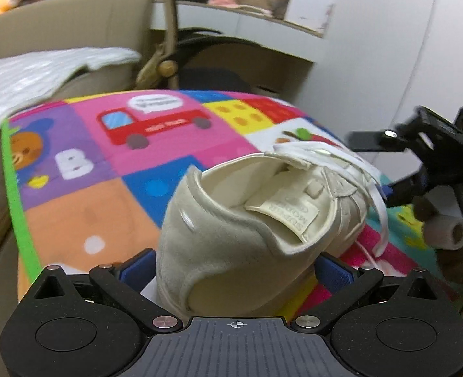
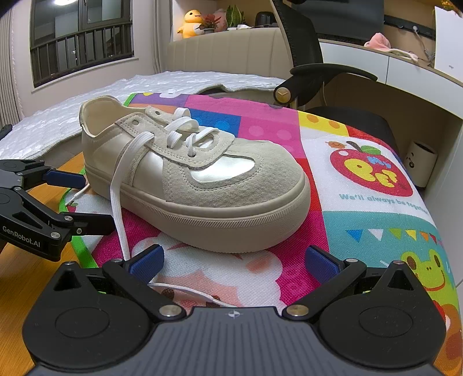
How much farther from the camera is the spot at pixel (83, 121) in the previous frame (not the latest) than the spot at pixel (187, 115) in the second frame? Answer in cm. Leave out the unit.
10.3

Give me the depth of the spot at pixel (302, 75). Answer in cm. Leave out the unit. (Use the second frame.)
53.1

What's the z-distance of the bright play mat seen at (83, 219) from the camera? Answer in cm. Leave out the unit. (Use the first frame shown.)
18.0

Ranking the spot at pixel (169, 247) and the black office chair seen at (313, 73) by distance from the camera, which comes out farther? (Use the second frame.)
black office chair seen at (313, 73)

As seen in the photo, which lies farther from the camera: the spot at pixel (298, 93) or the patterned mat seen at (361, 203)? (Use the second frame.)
spot at pixel (298, 93)

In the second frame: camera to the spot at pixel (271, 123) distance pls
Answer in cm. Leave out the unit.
32.3

